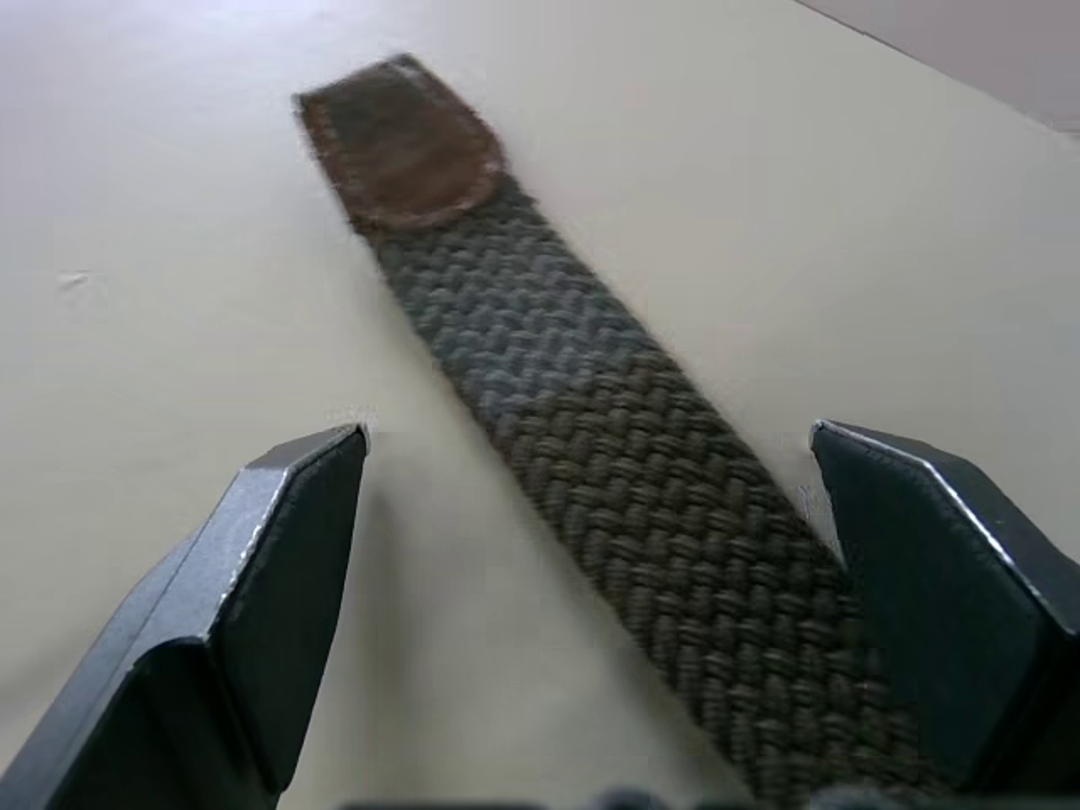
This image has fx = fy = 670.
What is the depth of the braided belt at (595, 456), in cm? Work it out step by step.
True size ~ 3.0 cm
Edges: (533, 503), (691, 385)
Apparent size = sqrt((691 - 533)**2 + (503 - 385)**2) = 197 px
Distance = focal length * true size / apparent size = 670 * 3.0 / 197 = 10.2 cm
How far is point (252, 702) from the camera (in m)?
0.062
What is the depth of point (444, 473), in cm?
11.0
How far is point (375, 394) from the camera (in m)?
0.118
